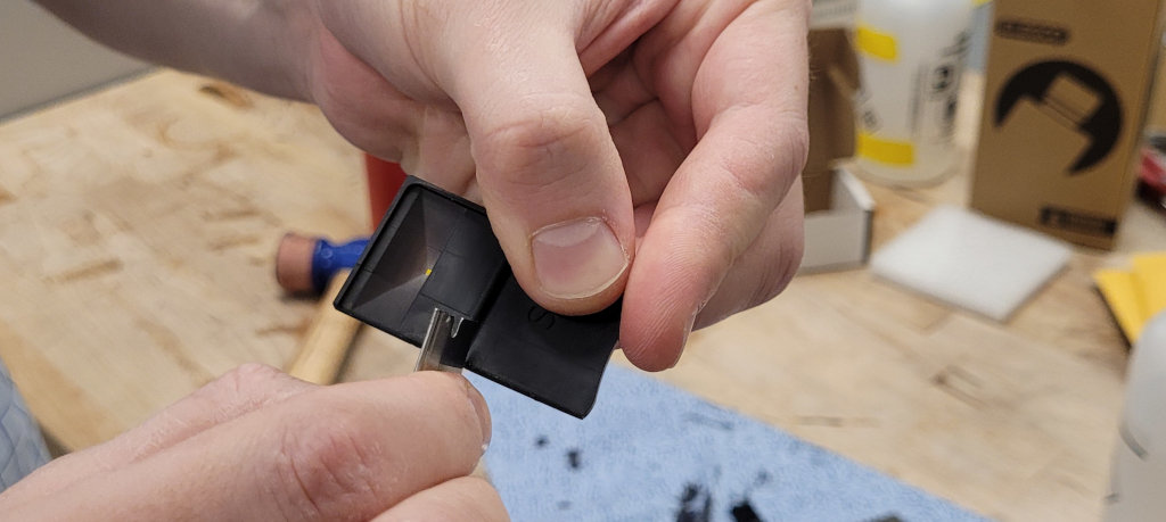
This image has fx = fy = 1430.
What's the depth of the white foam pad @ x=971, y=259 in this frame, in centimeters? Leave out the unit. 84
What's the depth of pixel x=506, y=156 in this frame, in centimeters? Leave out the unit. 54
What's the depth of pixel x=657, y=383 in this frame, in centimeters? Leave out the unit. 77
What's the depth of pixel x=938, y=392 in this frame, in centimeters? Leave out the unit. 76
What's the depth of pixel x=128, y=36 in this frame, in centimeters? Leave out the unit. 81
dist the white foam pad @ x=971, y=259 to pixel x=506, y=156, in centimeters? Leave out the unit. 40
